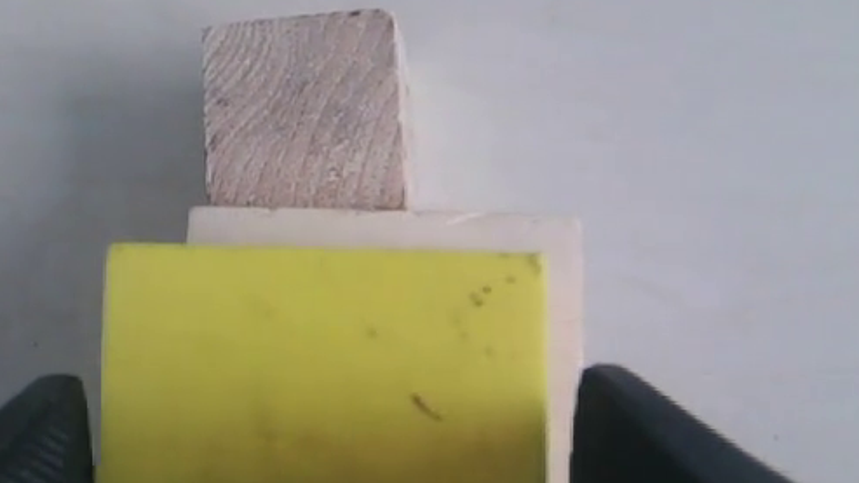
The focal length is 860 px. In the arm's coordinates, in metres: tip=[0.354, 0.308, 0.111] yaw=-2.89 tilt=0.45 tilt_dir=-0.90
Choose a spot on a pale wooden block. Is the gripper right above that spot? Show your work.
Pale wooden block: at (302, 89)
Where the gripper would land: (331, 436)
Offset right in the picture ≈ -0.023 m
Offset up in the picture ≈ 0.064 m
Picture right, in the arm's axes = (cos(yaw), sin(yaw)) = (cos(-2.89), sin(-2.89)) = (-0.969, -0.249)
Picture up, in the arm's axes = (-sin(yaw), cos(yaw)) = (0.249, -0.969)
Move = offset right × picture right + offset up × picture up = -0.023 × (-0.969, -0.249) + 0.064 × (0.249, -0.969) = (0.038, -0.056) m
New position = tip + move = (0.354, 0.308) + (0.038, -0.056) = (0.392, 0.252) m
Length of the move = √(0.038² + (-0.056)²) = 0.068 m
Lined up (within 0.02 m)? 0.068 ≥ 0.02, so no
